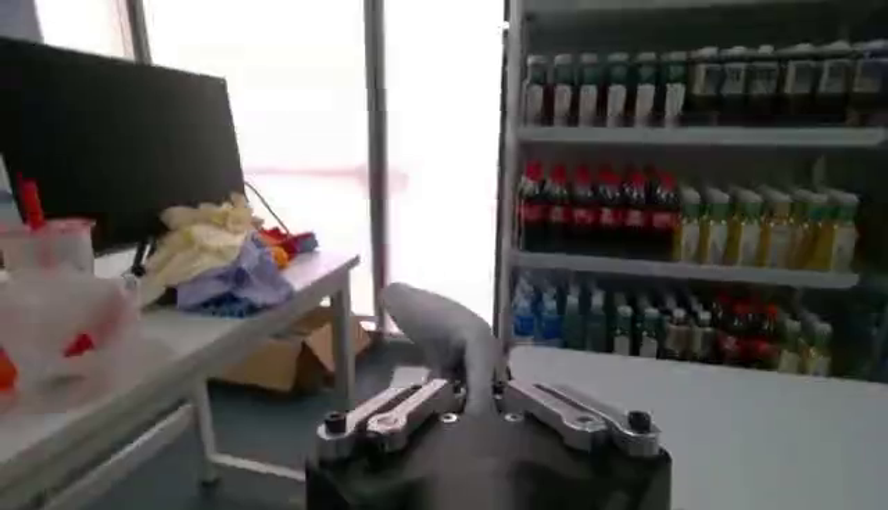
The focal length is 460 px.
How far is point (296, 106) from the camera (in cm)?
210.0
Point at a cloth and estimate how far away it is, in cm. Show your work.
Location: (201, 243)
Opposite edges: (146, 262), (250, 212)
Apparent span = √((250 - 146)² + (262 - 212)²) = 115 px
Real span ≈ 21.2 cm
Depth = focal length · real span / apparent span = 460 · 21.2 / 115 = 84.8 cm
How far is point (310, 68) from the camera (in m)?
2.039
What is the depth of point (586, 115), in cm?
126.2
